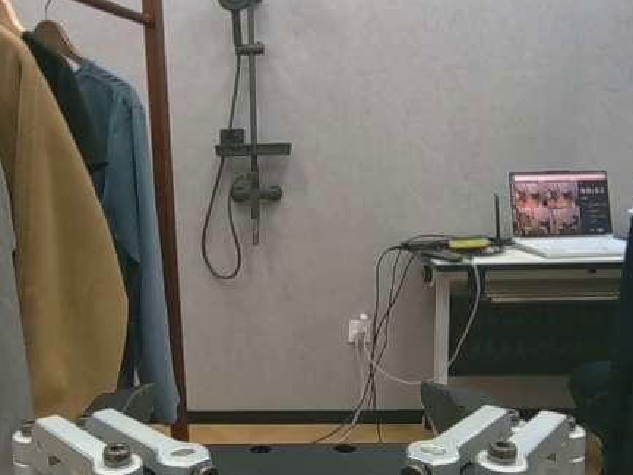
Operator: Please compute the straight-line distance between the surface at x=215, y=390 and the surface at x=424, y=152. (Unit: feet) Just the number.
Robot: 4.1
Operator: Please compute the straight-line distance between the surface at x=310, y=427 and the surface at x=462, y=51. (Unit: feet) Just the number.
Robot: 5.0
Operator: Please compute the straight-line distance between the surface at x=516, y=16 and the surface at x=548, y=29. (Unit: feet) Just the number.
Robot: 0.4
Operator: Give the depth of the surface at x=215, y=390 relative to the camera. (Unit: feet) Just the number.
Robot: 7.5
